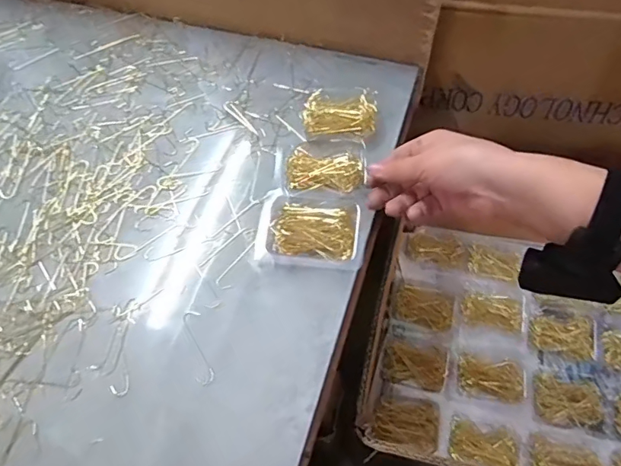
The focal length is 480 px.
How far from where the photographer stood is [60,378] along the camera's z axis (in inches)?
15.13

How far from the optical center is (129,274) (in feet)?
1.40

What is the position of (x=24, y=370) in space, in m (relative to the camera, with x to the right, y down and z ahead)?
(-0.230, 0.111, 0.389)

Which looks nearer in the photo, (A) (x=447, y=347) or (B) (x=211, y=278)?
(B) (x=211, y=278)

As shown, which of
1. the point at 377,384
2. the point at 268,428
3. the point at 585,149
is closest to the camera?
the point at 268,428

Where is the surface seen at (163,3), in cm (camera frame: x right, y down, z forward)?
(-18.4, -28.7, 60.2)

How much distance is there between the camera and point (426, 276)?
65.8 cm

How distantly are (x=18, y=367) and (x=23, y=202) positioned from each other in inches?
6.59

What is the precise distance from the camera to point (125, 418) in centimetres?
36.8

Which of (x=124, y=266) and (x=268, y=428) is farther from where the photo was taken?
(x=124, y=266)

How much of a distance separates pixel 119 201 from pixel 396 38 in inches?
13.49

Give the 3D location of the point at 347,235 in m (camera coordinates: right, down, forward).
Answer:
(0.032, 0.002, 0.415)

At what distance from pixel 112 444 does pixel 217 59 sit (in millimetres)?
416

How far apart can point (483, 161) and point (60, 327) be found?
369mm

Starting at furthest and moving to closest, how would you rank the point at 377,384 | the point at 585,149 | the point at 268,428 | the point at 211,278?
the point at 585,149, the point at 377,384, the point at 211,278, the point at 268,428

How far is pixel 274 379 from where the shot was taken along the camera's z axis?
1.230 ft

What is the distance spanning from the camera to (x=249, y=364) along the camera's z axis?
15.11 inches

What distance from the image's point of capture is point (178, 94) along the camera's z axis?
1.769 feet

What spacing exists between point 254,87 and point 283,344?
29.4 centimetres

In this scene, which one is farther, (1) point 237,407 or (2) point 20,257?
(2) point 20,257

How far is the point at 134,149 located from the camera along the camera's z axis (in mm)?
500

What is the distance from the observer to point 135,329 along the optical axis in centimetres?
40.2

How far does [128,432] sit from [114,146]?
11.20 inches
